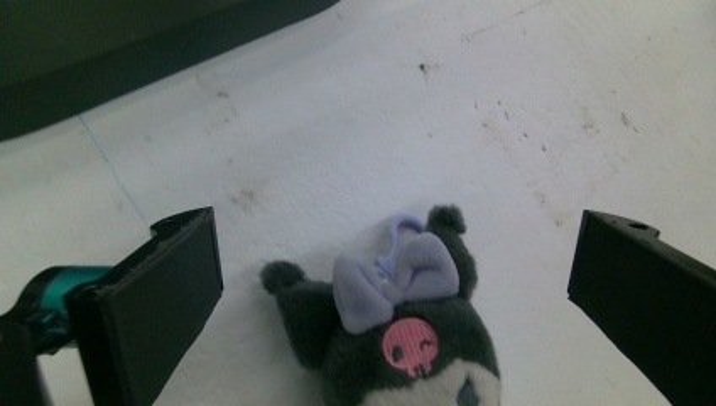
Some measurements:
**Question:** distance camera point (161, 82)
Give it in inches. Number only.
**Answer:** 7.0

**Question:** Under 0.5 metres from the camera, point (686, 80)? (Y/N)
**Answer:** Y

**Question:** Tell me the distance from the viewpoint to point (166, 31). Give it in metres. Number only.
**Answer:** 0.156

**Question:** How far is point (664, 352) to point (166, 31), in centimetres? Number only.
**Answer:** 19.5

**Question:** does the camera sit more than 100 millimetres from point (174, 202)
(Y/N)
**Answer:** Y

